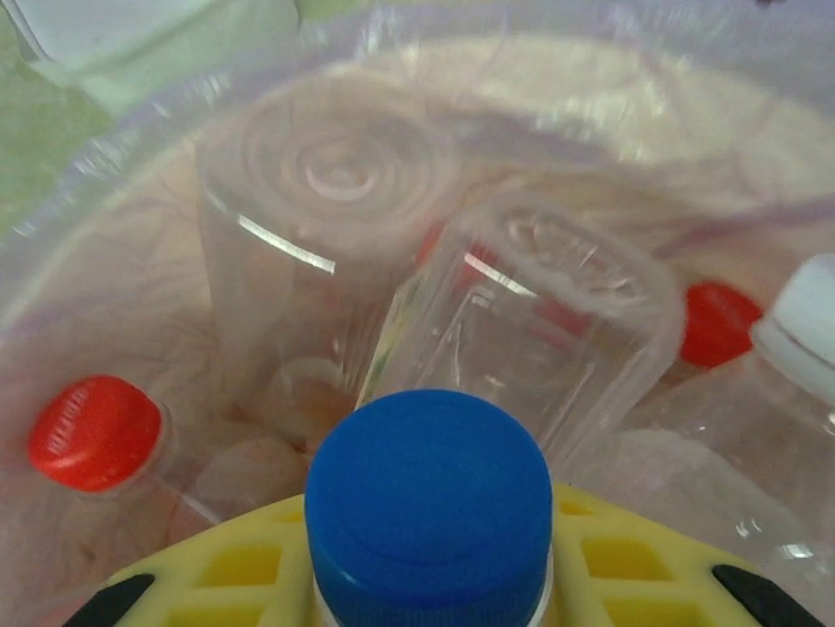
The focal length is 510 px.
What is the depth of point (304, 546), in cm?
7.1
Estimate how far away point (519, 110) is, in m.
0.150
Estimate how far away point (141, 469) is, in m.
0.146
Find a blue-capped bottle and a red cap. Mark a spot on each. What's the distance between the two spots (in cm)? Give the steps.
Blue-capped bottle: at (427, 502), depth: about 6.5 cm
Red cap: at (95, 433), depth: about 13.4 cm
Offset across the image: about 8.8 cm
Depth offset = 13.4 - 6.5 = 6.9 cm
Distance = sqrt(offset across the image^2 + depth offset^2) = sqrt(8.8^2 + 6.9^2) = 11.2 cm
